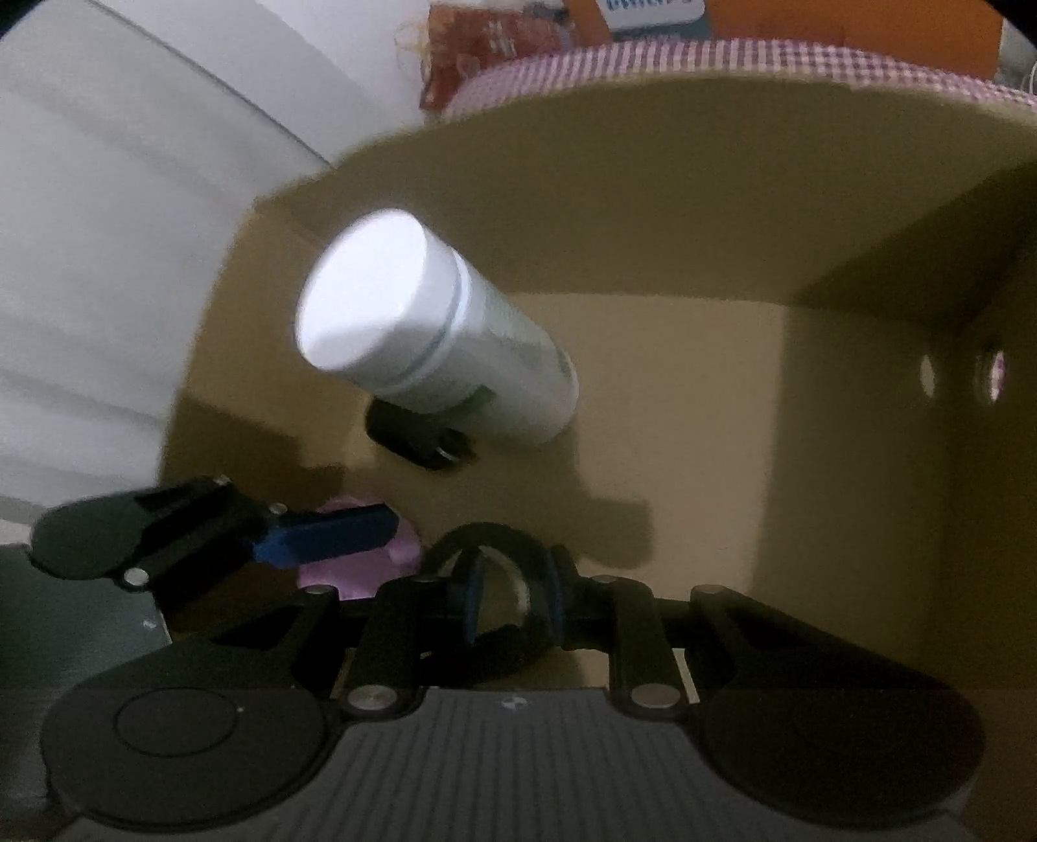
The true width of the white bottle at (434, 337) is 4 cm.
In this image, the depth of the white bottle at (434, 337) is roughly 12 cm.
